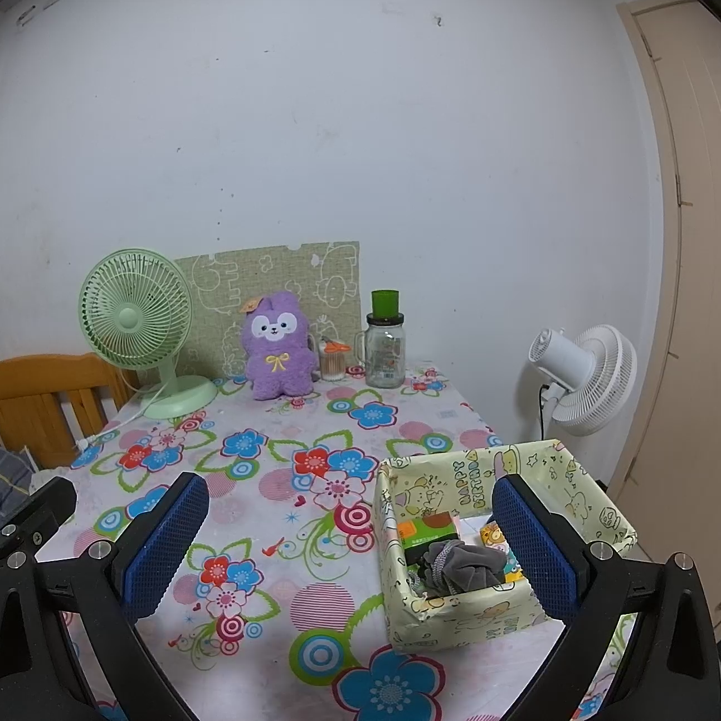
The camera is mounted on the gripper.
For a 0.3 meters opening, is the purple plush toy narrow enough?
=> yes
Compare the depth of the green fan and the pale yellow paper-covered box. Which is farther?
=> green fan
